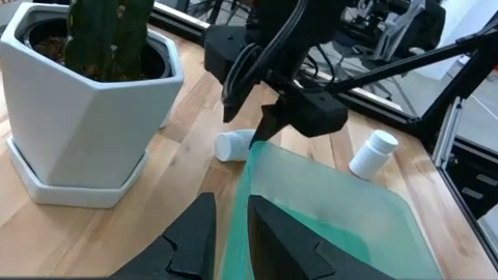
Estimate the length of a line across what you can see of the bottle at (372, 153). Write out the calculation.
True size ≈ 4.0 cm
Opposite edges: (362, 146), (384, 163)
Size in the image = √((384 - 362)² + (163 - 146)²) = 28 px
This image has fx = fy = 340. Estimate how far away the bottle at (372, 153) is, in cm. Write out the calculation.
Distance = focal length × true size / size in the image = 340 × 4.0 / 28 = 48.6 cm
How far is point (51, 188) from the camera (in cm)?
28.3
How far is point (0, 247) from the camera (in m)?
0.254
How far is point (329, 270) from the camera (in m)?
0.061
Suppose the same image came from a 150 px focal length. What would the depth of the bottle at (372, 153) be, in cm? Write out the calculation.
Distance = focal length × true size / size in the image = 150 × 4.0 / 28 = 21.4 cm
